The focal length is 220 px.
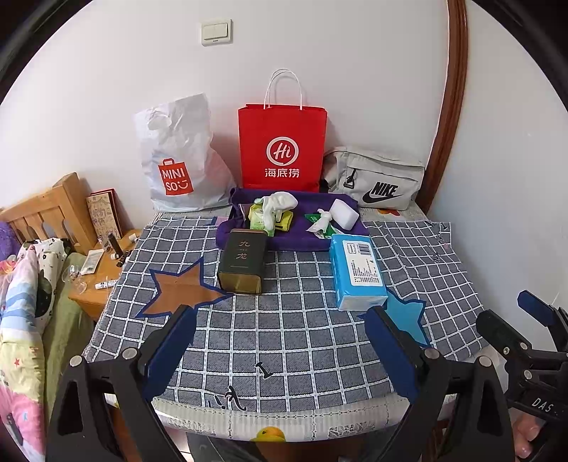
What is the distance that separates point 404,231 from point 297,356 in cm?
48.3

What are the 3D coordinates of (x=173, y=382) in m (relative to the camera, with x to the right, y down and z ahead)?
(-0.172, 0.216, 0.269)

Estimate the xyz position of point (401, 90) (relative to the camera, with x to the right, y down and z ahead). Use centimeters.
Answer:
(40.4, -52.1, 50.2)

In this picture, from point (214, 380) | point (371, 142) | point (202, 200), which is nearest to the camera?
point (214, 380)

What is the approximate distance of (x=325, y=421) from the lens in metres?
0.24

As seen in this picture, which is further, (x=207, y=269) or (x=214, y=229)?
(x=214, y=229)

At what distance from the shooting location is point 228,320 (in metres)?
0.36

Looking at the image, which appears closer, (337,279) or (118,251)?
(337,279)

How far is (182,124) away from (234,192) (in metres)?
0.24

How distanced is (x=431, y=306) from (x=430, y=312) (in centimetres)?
1.7

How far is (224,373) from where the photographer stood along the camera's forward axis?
294 mm

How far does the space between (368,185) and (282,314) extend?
454mm

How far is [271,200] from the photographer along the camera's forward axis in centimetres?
50.6

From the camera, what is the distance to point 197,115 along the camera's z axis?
1.315ft

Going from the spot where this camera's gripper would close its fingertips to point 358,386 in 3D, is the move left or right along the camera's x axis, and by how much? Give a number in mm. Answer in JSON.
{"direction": "right", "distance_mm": 124}

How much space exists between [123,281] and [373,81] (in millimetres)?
882

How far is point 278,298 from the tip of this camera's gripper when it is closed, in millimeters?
281

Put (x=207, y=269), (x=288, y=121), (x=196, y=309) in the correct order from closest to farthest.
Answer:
(x=196, y=309)
(x=207, y=269)
(x=288, y=121)

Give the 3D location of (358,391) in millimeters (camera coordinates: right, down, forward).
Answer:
(123, 227, 273)

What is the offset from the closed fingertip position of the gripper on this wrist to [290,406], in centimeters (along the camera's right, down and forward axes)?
(1.5, 20.0, 12.8)

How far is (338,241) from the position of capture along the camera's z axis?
442 millimetres

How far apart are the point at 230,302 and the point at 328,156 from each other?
0.51m

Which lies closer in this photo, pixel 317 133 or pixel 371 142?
pixel 317 133

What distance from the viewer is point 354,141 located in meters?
0.64

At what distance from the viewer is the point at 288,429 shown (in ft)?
0.77

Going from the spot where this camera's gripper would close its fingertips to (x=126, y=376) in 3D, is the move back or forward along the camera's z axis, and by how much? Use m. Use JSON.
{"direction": "back", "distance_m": 0.078}

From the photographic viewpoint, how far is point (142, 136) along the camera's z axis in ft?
1.36
